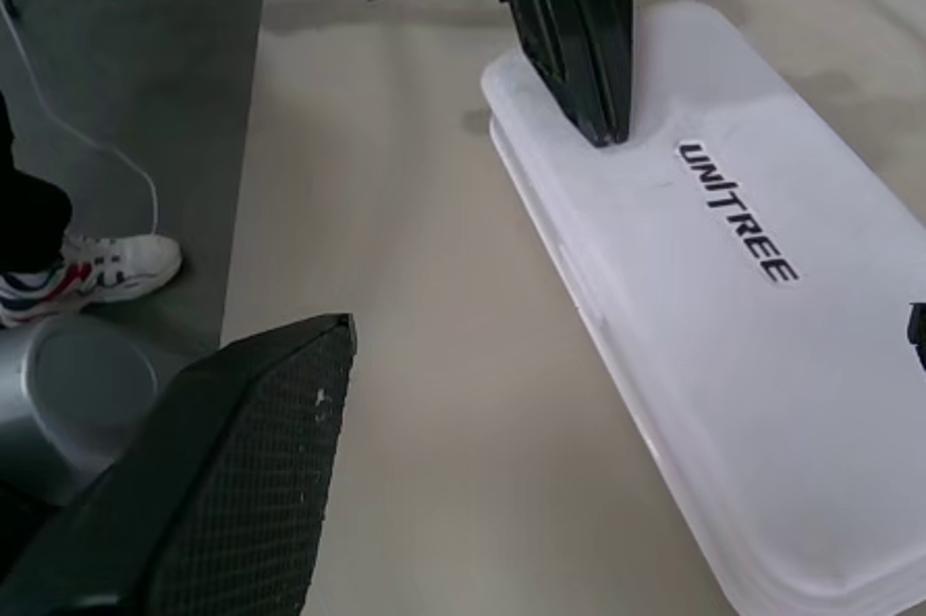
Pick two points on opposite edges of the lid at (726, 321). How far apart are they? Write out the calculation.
Physical span ≈ 9.1 cm
Edge pixels: (616, 378), (919, 223)
Span in pixels = √((919 − 616)² + (378 − 223)²) = 340 px
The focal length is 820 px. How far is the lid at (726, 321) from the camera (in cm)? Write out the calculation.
Distance = focal length × physical span / span in pixels = 820 × 9.1 / 340 = 21.9 cm
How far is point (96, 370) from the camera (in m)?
0.35
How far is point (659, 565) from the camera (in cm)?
18.7
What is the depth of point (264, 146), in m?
0.29
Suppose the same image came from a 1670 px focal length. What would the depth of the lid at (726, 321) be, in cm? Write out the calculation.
Distance = focal length × physical span / span in pixels = 1670 × 9.1 / 340 = 44.7 cm
